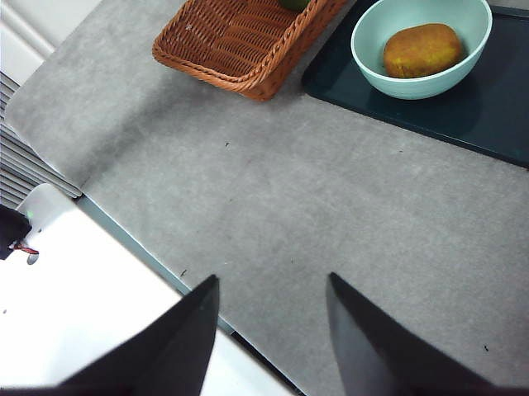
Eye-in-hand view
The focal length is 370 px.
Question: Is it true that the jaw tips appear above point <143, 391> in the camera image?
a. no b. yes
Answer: b

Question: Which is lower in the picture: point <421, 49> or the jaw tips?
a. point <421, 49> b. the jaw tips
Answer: b

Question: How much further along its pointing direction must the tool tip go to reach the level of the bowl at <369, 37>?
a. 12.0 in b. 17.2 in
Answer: a

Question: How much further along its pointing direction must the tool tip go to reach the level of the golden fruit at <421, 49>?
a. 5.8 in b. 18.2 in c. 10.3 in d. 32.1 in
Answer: c

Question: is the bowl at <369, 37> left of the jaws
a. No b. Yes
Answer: a

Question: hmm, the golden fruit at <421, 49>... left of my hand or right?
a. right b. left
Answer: a

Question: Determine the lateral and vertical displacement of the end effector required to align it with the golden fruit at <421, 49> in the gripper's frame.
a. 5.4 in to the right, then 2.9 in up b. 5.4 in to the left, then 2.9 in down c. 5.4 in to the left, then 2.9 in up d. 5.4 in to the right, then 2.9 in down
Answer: a

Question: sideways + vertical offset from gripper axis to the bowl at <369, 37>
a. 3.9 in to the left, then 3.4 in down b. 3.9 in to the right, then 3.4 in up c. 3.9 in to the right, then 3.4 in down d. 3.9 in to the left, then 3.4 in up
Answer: b

